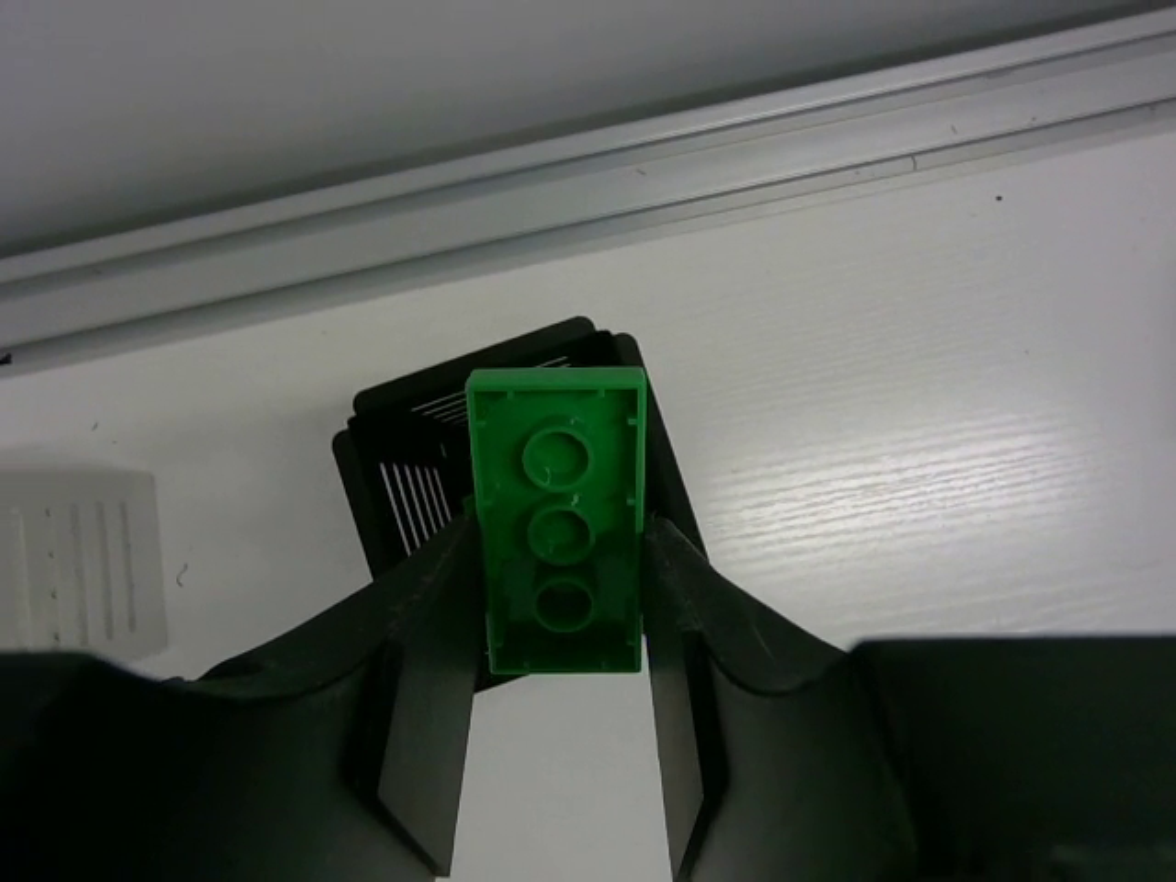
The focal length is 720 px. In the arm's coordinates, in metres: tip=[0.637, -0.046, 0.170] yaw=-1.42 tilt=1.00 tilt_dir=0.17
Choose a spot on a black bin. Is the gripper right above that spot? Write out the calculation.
Black bin: at (395, 469)
Where the gripper would land: (562, 531)
Gap right in the image ~ -0.056 m
Gap up in the image ~ 0.020 m
Image right, in the arm's axes = (cos(yaw), sin(yaw)) = (cos(-1.42), sin(-1.42)) = (0.150, -0.989)
Image up, in the arm's axes = (-sin(yaw), cos(yaw)) = (0.989, 0.150)
Move = gap right * image right + gap up * image up = -0.056 * (0.150, -0.989) + 0.020 * (0.989, 0.150) = (0.011, 0.058) m
New position = tip + move = (0.637, -0.046) + (0.011, 0.058) = (0.648, 0.012) m
Distance to move = sqrt(0.011**2 + 0.058**2) = 0.059 m
Lined up (within 0.02 m)? 0.059 >= 0.02, so no
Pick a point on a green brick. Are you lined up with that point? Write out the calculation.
Green brick: at (555, 497)
Where the gripper would land: (562, 531)
Gap right in the image ~ 0.000 m
Gap up in the image ~ 0.006 m
Image right, in the arm's axes = (cos(yaw), sin(yaw)) = (cos(-1.42), sin(-1.42)) = (0.150, -0.989)
Image up, in the arm's axes = (-sin(yaw), cos(yaw)) = (0.989, 0.150)
Move = gap right * image right + gap up * image up = 0.000 * (0.150, -0.989) + 0.006 * (0.989, 0.150) = (0.006, 0.001) m
New position = tip + move = (0.637, -0.046) + (0.006, 0.001) = (0.643, -0.045) m
Distance to move = sqrt(0.006**2 + 0.001**2) = 0.006 m
Lined up (within 0.02 m)? 0.006 < 0.02, so yes
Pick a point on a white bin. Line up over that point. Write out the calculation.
White bin: at (74, 552)
Where the gripper would land: (562, 531)
Gap right in the image ~ -0.179 m
Gap up in the image ~ -0.005 m
Image right, in the arm's axes = (cos(yaw), sin(yaw)) = (cos(-1.42), sin(-1.42)) = (0.150, -0.989)
Image up, in the arm's axes = (-sin(yaw), cos(yaw)) = (0.989, 0.150)
Move = gap right * image right + gap up * image up = -0.179 * (0.150, -0.989) + (-0.005) * (0.989, 0.150) = (-0.032, 0.176) m
New position = tip + move = (0.637, -0.046) + (-0.032, 0.176) = (0.605, 0.130) m
Distance to move = sqrt((-0.032)**2 + 0.176**2) = 0.179 m
Lined up before moving (within 0.02 m)? 0.179 >= 0.02, so no
